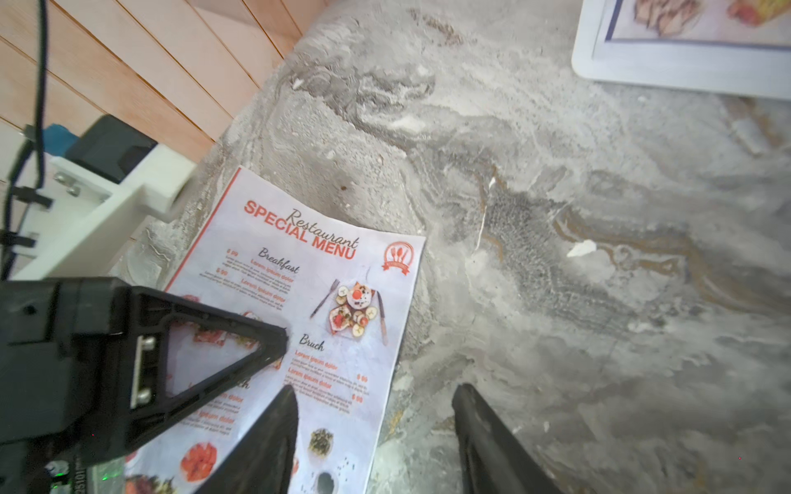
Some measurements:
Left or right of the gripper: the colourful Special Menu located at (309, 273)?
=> Pretty sure it's left.
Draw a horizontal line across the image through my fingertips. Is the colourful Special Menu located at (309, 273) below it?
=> No.
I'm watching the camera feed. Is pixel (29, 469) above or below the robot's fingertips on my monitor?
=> Pixel (29, 469) appears below the robot's fingertips in the image.
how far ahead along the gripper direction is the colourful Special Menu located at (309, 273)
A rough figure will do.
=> Approximately 0.11 m.
